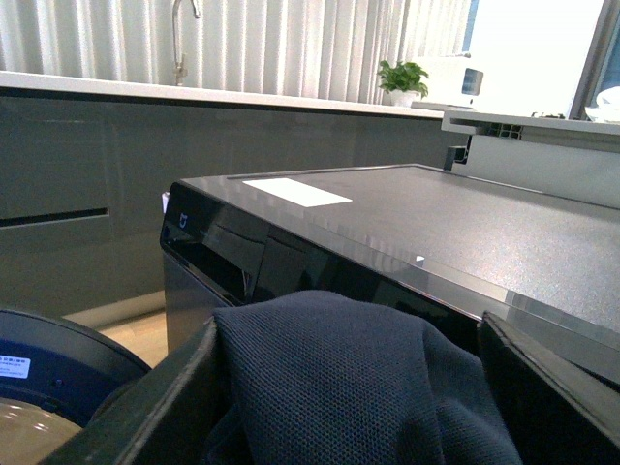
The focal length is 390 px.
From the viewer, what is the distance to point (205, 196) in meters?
0.429

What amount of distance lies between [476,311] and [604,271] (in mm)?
171

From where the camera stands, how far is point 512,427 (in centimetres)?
8.4

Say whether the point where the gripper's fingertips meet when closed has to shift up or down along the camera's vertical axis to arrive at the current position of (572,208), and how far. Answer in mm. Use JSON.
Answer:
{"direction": "up", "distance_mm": 63}

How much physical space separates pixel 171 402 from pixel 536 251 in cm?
35.5

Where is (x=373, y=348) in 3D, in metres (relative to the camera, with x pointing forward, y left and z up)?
(0.096, -0.016, -0.028)

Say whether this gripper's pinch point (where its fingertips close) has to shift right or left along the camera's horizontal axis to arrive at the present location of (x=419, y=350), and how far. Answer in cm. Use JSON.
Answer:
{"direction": "right", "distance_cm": 2.1}

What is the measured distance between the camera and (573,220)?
0.473 m

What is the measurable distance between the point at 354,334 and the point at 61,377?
1.536 feet

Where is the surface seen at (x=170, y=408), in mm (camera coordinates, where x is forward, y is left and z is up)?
(69, 25, -31)

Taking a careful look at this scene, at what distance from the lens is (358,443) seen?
79 mm

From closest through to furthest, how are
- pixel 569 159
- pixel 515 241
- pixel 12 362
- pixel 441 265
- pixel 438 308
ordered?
pixel 438 308 → pixel 441 265 → pixel 515 241 → pixel 12 362 → pixel 569 159

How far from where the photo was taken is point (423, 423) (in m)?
0.089

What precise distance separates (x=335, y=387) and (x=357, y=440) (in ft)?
0.037

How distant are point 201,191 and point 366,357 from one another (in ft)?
1.246

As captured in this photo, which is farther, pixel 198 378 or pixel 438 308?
pixel 438 308

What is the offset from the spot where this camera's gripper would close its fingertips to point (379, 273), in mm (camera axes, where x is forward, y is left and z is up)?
(152, -37, -1)

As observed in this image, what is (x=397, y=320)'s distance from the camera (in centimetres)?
10.9

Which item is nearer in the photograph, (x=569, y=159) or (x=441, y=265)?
(x=441, y=265)

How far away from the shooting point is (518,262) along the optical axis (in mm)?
310

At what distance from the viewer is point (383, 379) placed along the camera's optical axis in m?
0.090

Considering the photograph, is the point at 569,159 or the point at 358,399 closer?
the point at 358,399

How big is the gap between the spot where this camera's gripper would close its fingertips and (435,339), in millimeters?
33

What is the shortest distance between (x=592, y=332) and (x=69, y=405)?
501 millimetres

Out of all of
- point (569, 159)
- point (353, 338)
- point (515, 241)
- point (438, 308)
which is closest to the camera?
point (353, 338)

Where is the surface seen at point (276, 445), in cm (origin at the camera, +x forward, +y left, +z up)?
(7.9, 0.7, -4.3)

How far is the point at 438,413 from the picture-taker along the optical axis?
9.8cm
